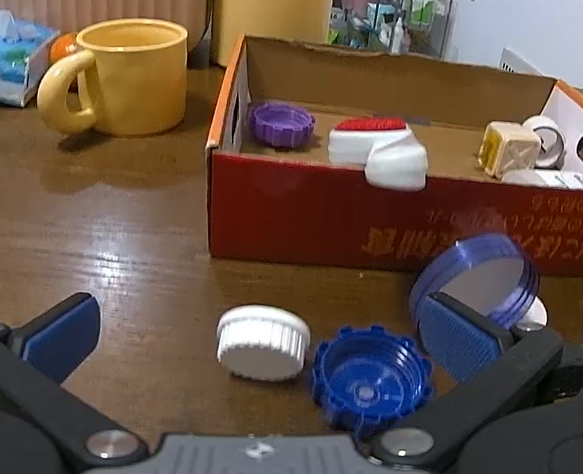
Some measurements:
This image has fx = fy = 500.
* **distance from camera to the spot at pixel x=405, y=254:** 11 inches
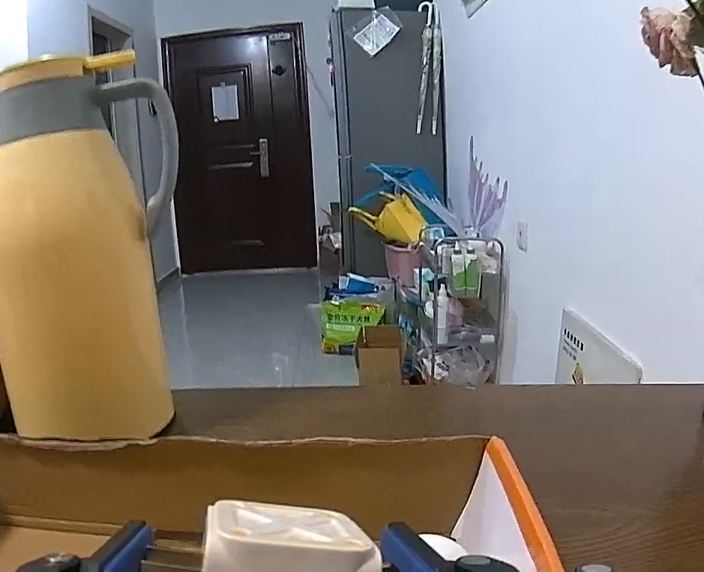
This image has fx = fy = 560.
* **distance from camera to the spot at pixel x=384, y=234:** 105 inches
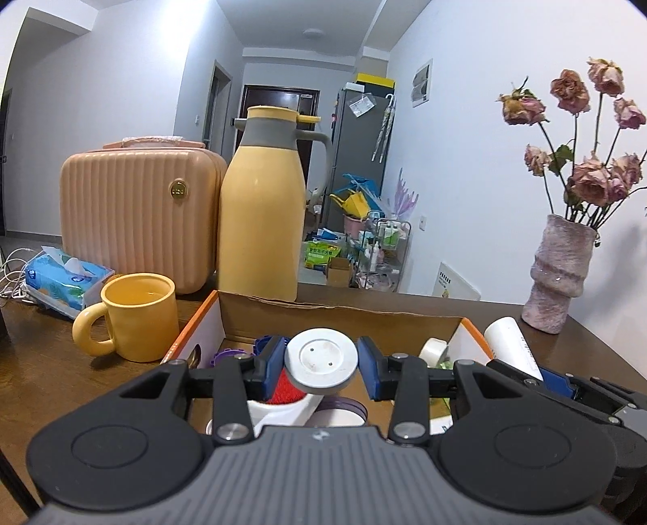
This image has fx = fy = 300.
* **distance from camera to the spot at pixel x=472, y=146:** 50 inches
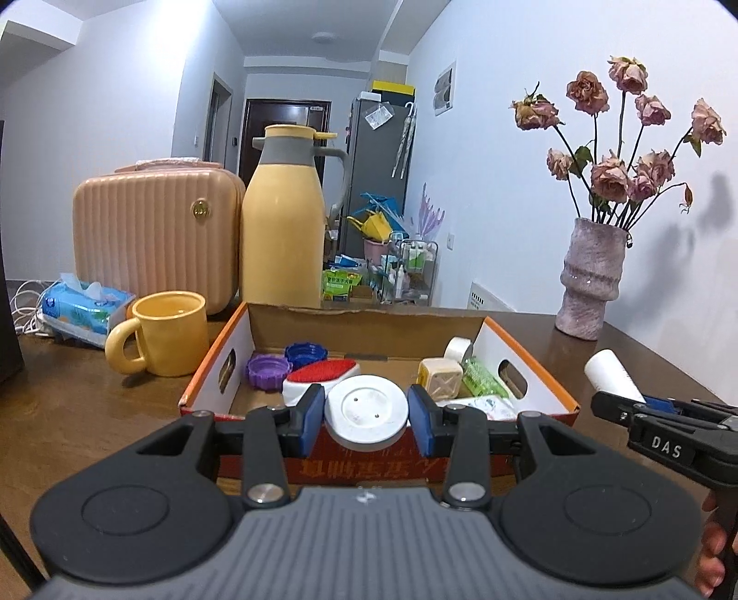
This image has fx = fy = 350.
* **distance from camera to the spot at pixel x=400, y=291:** 88 inches
